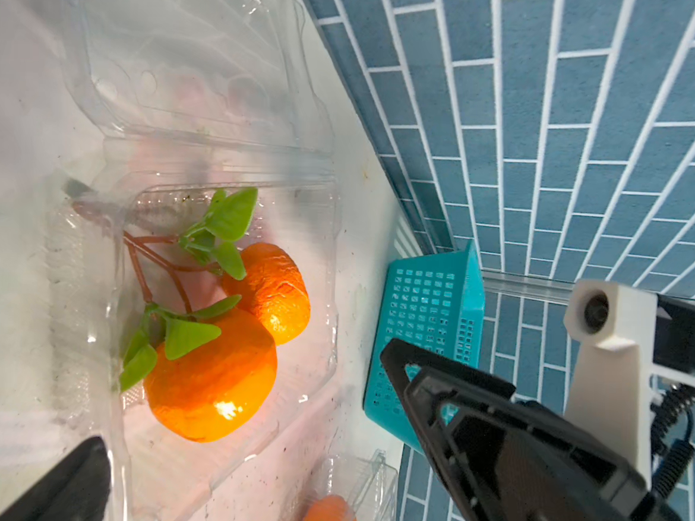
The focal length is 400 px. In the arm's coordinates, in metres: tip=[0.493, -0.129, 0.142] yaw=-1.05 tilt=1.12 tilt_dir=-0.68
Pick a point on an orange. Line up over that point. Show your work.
Orange: pixel (208, 389)
Going straight down, the gripper lands at: (16, 334)
Offset right in the image ≈ 0.043 m
Offset up in the image ≈ -0.028 m
Image right, in the arm's axes = (cos(yaw), sin(yaw)) = (cos(-1.05), sin(-1.05)) = (0.498, -0.867)
Image up, in the arm's axes = (-sin(yaw), cos(yaw)) = (0.867, 0.498)
Move = offset right × image right + offset up × image up = 0.043 × (0.498, -0.867) + (-0.028) × (0.867, 0.498) = (-0.003, -0.051) m
New position = tip + move = (0.493, -0.129) + (-0.003, -0.051) = (0.490, -0.180) m
Length of the move = √((-0.003)² + (-0.051)²) = 0.051 m
Already lined up (within 0.02 m)? 0.051 ≥ 0.02, so no
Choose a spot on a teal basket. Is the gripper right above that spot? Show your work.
Teal basket: pixel (434, 287)
Going straight down, the gripper lands at: (16, 334)
Offset right in the image ≈ 0.429 m
Offset up in the image ≈ -0.094 m (measured parallel to the ground, though from here the point appears above the landing spot)
Image right, in the arm's axes = (cos(yaw), sin(yaw)) = (cos(-1.05), sin(-1.05)) = (0.498, -0.867)
Image up, in the arm's axes = (-sin(yaw), cos(yaw)) = (0.867, 0.498)
Move = offset right × image right + offset up × image up = 0.429 × (0.498, -0.867) + (-0.094) × (0.867, 0.498) = (0.132, -0.419) m
New position = tip + move = (0.493, -0.129) + (0.132, -0.419) = (0.625, -0.548) m
Length of the move = √(0.132² + (-0.419)²) = 0.439 m
Lined up (within 0.02 m)? 0.439 ≥ 0.02, so no
